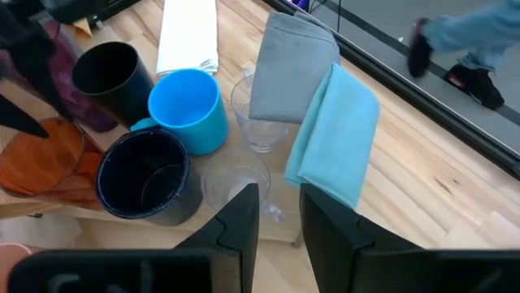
Q1. Would shifting the gripper slightly rightward, as seen by the camera, bring it nearer to the black cup?
A1. no

Q2. Which of the gripper's sides, left or right, faces away from the black cup from the wrist camera's view?
A2. right

